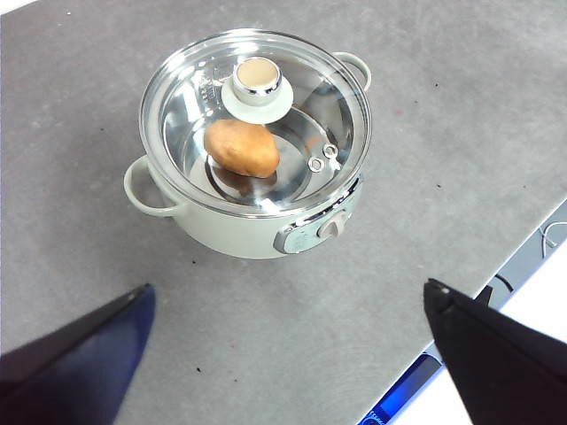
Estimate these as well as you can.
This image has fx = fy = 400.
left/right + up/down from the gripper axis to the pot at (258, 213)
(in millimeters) 30 mm to the left, 60 mm down
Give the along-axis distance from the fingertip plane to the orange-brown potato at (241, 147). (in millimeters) 327 mm
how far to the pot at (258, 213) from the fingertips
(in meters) 0.244 m
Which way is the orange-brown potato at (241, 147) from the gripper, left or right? left
